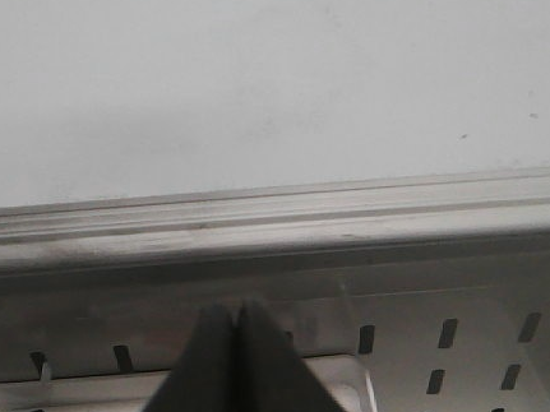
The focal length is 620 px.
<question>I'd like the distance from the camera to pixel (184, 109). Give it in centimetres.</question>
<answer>19.6 centimetres</answer>
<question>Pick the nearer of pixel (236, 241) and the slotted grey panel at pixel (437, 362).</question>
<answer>pixel (236, 241)</answer>
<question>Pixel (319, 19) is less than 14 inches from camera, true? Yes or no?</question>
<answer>yes</answer>
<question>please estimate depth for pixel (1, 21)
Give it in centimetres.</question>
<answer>19.4 centimetres</answer>
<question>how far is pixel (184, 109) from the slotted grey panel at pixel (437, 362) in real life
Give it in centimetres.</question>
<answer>21.3 centimetres</answer>
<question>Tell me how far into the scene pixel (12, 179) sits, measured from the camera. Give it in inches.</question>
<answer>7.7 inches</answer>
